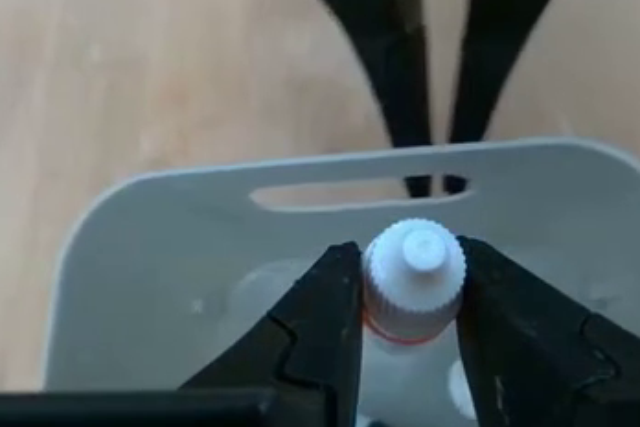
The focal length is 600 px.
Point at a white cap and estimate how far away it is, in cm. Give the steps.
Pixel: (412, 258)
Edge pixels: (365, 281), (462, 281)
Size in the image = 462 - 365 = 97 px
Actual size: about 1.5 cm
Depth = focal length * actual size / size in the image = 600 * 1.5 / 97 = 9.3 cm
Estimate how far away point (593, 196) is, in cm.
13.3
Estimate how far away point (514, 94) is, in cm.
20.9
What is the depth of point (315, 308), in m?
0.08
